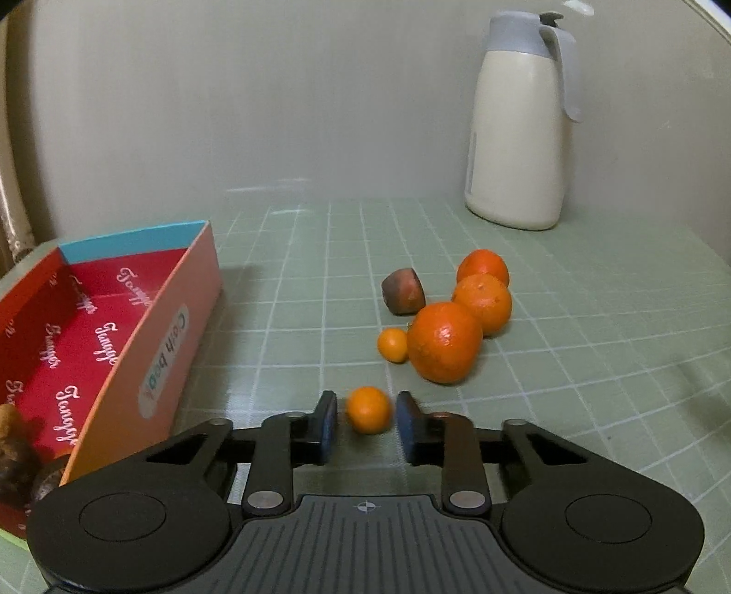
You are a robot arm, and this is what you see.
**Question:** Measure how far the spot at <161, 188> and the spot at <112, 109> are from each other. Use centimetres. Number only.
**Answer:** 16.9

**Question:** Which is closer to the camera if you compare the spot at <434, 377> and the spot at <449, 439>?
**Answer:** spot at <449, 439>

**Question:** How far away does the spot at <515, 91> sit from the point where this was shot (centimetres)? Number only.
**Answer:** 29.5

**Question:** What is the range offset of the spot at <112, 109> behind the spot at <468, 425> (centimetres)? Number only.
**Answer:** 27.6

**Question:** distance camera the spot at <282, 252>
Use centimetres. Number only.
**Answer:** 31.7

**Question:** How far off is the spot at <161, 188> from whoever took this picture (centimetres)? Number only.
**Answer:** 45.0

